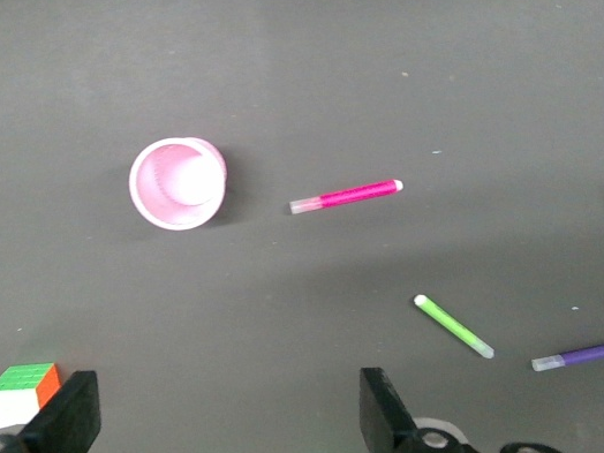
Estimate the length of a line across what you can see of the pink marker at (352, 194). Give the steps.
Actual size: about 13.7 cm
Opposite edges: (291, 207), (403, 184)
Size in pixels = sqrt((403 - 291)^2 + (207 - 184)^2) = 114 px
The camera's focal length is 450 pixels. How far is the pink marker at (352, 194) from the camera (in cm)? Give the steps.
Depth = focal length * actual size / size in pixels = 450 * 13.7 / 114 = 54.1 cm
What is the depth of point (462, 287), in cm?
57.2
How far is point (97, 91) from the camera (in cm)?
50.4
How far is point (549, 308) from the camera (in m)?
0.582
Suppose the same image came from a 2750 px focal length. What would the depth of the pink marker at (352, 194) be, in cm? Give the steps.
Depth = focal length * actual size / size in pixels = 2750 * 13.7 / 114 = 330.5 cm
